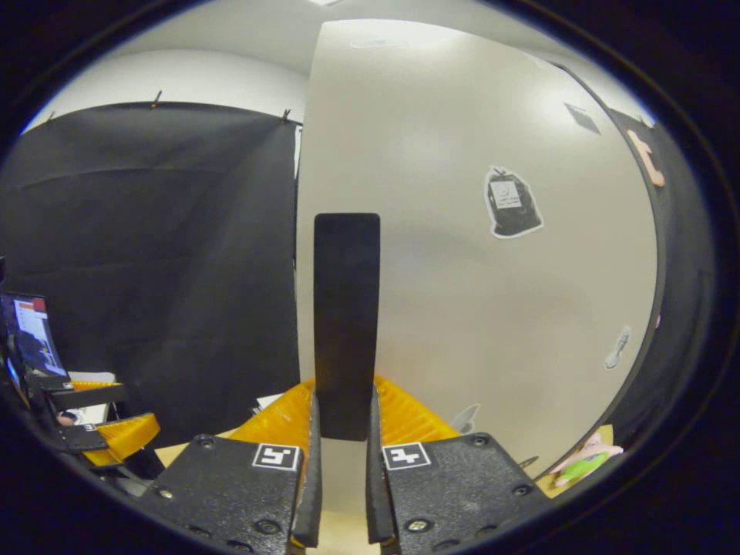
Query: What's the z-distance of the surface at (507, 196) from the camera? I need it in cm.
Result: It's about 14.0 cm away.
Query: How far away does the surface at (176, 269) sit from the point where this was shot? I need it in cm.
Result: Depth: 55.1 cm.
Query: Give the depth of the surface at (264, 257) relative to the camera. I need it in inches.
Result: The camera is 29.5 in from the surface at (264, 257).
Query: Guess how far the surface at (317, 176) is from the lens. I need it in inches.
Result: Estimated at 6.4 in.
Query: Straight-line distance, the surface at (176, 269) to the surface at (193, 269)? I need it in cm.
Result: Around 5.7 cm.
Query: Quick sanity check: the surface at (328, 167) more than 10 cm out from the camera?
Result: Yes
